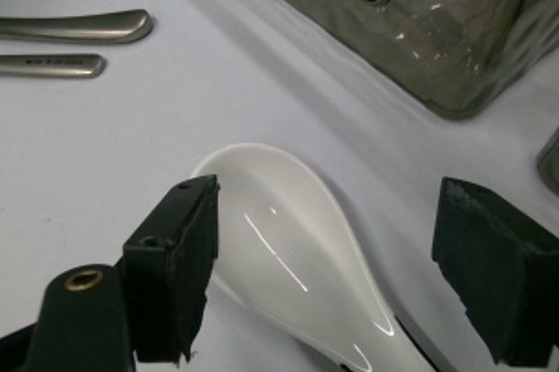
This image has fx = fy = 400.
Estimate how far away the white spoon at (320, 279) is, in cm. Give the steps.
Real size ≈ 3.3 cm
Opposite edges: (264, 314), (363, 254)
Apparent size = sqrt((363 - 264)^2 + (314 - 254)^2) = 116 px
Depth = focal length * real size / apparent size = 400 * 3.3 / 116 = 11.4 cm
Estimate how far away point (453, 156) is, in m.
0.13
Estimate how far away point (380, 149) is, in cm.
13.6
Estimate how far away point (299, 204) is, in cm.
11.5
